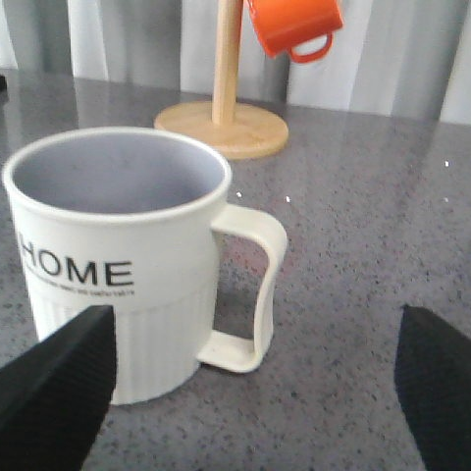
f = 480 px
Prompt: tcp to the cup near x=117, y=266 along the approach axis, how far
Round it.
Response: 0.05 m

Prompt: Move the jaws to point at the cup near x=117, y=266: how far each way? Round it.
Response: 0.05 m left, 0.00 m up

